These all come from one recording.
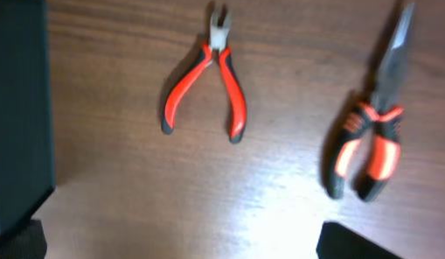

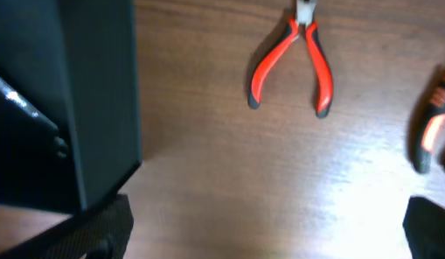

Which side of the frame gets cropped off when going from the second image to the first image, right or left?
left
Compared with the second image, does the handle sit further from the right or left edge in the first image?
right
